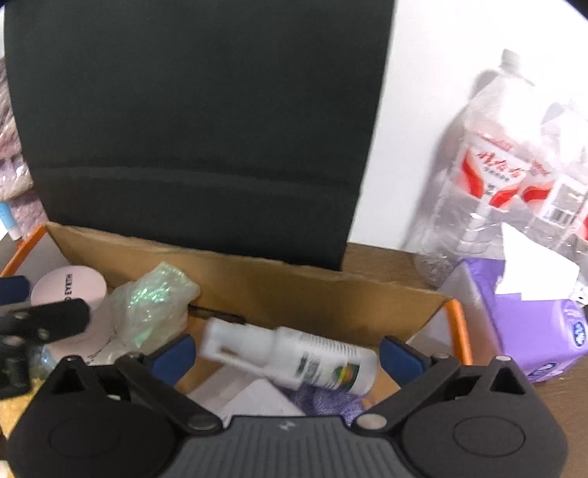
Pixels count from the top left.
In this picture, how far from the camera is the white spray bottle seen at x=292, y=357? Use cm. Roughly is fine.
around 13 cm
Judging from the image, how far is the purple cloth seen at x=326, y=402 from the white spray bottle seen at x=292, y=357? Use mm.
around 42 mm
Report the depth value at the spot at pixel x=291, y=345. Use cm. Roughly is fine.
around 13 cm
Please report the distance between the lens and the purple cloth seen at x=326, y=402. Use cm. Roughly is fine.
around 14 cm
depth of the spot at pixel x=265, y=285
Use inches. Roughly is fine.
around 7 in
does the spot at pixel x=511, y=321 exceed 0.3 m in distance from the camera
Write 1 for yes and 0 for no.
0
